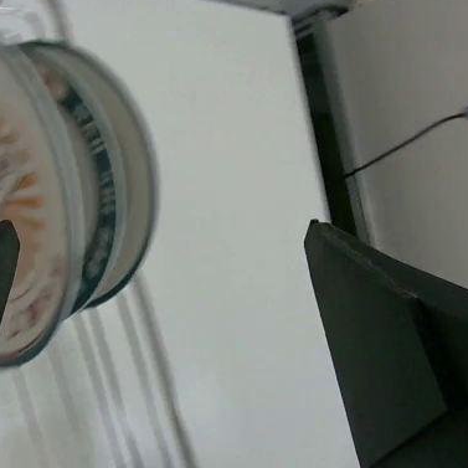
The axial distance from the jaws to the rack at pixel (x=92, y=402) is 3.4cm.
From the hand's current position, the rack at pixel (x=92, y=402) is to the left.
